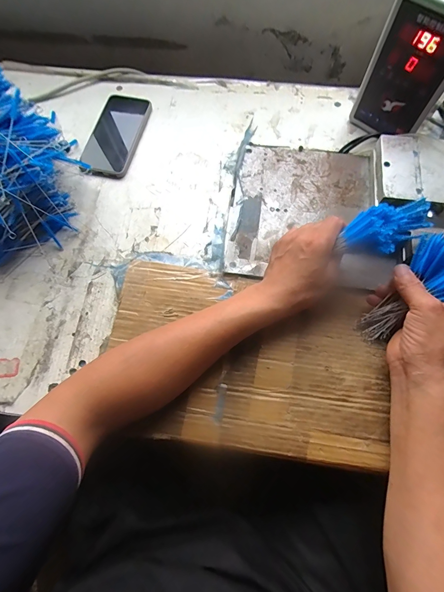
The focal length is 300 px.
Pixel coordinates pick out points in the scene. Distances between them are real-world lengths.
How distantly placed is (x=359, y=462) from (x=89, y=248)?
1.459ft

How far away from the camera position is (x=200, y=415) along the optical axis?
1.184 ft

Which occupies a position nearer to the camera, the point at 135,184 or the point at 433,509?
the point at 433,509

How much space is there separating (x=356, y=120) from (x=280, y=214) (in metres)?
0.240

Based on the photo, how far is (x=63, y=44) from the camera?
653mm

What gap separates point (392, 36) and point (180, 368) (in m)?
0.496

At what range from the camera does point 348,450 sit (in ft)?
1.133

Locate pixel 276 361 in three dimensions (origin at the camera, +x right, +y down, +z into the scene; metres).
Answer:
(0.068, 0.082, 0.379)

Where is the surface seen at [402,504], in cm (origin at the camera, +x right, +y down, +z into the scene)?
(17.2, 19.9, 28.9)

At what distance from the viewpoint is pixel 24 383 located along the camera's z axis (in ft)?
1.253

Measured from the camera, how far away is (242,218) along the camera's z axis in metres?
0.444

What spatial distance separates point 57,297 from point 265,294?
285mm

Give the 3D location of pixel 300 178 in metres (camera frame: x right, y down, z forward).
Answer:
(0.121, -0.181, 0.468)

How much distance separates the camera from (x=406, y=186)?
1.348 feet

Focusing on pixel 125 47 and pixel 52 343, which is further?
pixel 125 47

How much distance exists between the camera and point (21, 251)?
0.435 m

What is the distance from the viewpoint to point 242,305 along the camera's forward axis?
35.5 cm

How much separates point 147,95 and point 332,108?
1.095ft

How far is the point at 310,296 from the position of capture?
349 millimetres

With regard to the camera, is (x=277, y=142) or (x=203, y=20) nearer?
(x=277, y=142)

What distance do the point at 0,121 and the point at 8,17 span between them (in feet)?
1.664

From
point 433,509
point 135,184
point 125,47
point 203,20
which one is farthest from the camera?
point 125,47

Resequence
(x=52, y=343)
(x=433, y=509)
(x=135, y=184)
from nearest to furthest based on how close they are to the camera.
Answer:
(x=433, y=509)
(x=52, y=343)
(x=135, y=184)
